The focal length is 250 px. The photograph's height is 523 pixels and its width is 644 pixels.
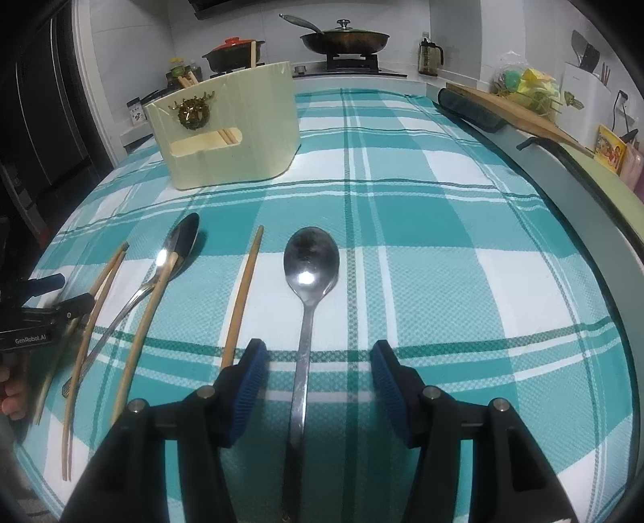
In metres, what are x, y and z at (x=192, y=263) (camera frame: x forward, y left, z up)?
(0.178, 0.099, 0.012)

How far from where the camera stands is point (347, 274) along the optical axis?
15.7cm

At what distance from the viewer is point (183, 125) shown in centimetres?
19.0

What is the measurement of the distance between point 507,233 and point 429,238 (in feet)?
0.27

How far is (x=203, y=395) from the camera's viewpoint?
69 millimetres

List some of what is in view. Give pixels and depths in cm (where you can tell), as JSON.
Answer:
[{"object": "pot", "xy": [234, 50]}, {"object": "wooden board", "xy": [519, 111]}, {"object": "steel spoon", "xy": [306, 314], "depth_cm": 14.2}, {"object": "pan", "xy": [346, 40]}]

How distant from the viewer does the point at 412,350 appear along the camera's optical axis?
121 mm

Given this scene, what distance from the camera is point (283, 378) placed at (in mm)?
119

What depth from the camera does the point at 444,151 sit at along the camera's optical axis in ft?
0.88

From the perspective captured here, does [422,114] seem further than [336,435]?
Yes

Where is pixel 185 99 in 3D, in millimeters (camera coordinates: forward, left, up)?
(167, 129, 174)

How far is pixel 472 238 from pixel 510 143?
0.23 metres

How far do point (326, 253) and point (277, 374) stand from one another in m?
0.07

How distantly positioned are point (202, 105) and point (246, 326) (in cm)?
20.8

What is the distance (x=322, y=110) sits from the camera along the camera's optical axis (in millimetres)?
415

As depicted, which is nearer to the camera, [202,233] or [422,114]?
[202,233]

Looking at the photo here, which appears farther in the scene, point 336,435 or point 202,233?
point 202,233

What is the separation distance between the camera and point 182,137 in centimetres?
20.4
